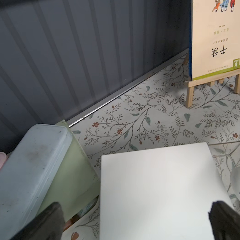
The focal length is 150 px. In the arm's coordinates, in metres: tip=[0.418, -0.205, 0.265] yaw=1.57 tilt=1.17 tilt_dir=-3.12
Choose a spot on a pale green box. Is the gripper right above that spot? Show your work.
Pale green box: at (70, 177)
Going straight down, the gripper lands at: (142, 232)
Error right in the picture ≈ -0.122 m
Error up in the picture ≈ 0.081 m
Picture right, in the arm's axes = (cos(yaw), sin(yaw)) = (cos(1.57), sin(1.57)) = (0.001, 1.000)
Picture up, in the arm's axes = (-sin(yaw), cos(yaw)) = (-1.000, 0.001)
Move = error right × picture right + error up × picture up = -0.122 × (0.001, 1.000) + 0.081 × (-1.000, 0.001) = (-0.081, -0.122) m
New position = tip + move = (0.418, -0.205) + (-0.081, -0.122) = (0.337, -0.327) m
Length of the move = √((-0.081)² + (-0.122)²) = 0.146 m
Lined up (within 0.02 m)? 0.146 ≥ 0.02, so no
